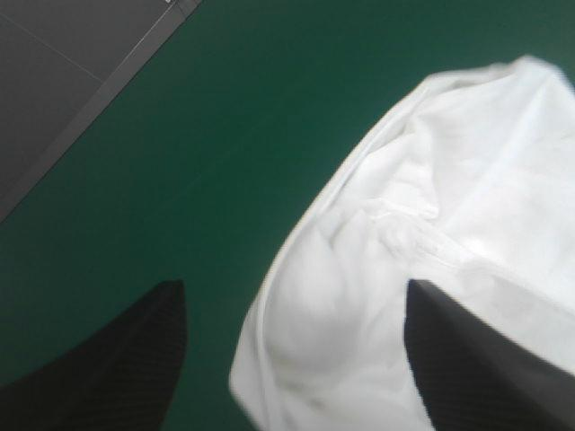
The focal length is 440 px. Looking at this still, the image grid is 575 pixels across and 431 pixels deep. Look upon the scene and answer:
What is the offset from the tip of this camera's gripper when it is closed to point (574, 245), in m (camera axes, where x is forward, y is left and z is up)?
(0.088, -0.134, 0.008)

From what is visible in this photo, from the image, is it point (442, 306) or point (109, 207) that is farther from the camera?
point (109, 207)

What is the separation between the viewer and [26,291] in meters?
0.418

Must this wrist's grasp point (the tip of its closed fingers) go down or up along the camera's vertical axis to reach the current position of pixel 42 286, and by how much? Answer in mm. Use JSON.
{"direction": "down", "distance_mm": 52}

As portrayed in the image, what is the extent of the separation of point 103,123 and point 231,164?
0.197 m

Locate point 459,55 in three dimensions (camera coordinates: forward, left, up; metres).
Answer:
(0.282, -0.109, 0.088)

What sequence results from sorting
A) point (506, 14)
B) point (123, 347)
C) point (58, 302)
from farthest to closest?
point (58, 302) → point (506, 14) → point (123, 347)

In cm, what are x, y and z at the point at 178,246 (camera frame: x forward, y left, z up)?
(34.1, 8.3, -4.0)

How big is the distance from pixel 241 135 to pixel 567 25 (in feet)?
0.738

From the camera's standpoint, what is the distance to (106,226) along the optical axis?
396mm

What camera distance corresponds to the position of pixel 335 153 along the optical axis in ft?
0.985

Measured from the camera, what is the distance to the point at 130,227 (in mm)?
378

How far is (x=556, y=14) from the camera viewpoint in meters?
0.260

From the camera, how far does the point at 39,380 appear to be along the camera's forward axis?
0.074m

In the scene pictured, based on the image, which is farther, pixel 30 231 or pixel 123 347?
pixel 30 231

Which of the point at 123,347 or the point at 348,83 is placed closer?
the point at 123,347

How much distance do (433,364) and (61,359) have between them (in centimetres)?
7.7

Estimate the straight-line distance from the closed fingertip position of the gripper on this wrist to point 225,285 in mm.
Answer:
188

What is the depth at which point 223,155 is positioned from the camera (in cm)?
35.6

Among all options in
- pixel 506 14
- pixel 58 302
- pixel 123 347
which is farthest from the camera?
pixel 58 302

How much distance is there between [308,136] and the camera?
1.043 ft

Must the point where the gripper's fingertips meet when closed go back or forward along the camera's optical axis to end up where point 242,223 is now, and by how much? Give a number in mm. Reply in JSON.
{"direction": "forward", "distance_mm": 195}

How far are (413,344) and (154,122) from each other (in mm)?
361

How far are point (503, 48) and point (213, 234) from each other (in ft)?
0.742

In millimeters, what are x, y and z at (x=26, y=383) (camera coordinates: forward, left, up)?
(73, 42, -31)

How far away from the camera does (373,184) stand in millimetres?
272

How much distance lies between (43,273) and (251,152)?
0.236m
